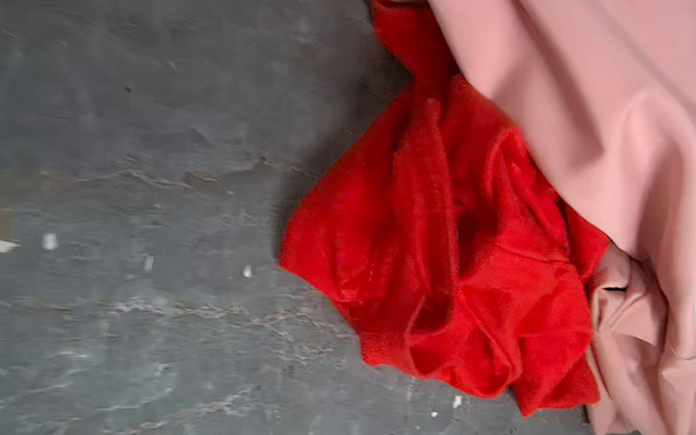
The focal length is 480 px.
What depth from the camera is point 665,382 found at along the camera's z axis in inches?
10.45

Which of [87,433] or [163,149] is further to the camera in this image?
[163,149]

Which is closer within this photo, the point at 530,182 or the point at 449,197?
the point at 449,197

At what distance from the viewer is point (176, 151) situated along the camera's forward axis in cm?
19.1

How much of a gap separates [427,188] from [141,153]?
0.366ft

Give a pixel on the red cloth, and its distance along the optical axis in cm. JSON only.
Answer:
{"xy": [444, 251], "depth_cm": 18.8}

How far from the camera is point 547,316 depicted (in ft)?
0.76

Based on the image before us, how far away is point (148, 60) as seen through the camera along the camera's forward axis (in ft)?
0.62

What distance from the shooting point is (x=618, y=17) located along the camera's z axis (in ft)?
0.60

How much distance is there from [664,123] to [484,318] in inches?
3.92

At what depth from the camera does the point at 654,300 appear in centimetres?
25.4

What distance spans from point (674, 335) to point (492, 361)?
0.307 feet

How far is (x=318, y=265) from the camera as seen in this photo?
0.20 m

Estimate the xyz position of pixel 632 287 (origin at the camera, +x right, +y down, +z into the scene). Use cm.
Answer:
(14.7, 3.4, 25.3)

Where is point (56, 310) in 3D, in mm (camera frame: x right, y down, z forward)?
(-101, 30, 164)

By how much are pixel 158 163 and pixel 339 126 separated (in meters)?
0.09

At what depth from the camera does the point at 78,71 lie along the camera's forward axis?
174 mm

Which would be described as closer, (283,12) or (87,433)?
(87,433)
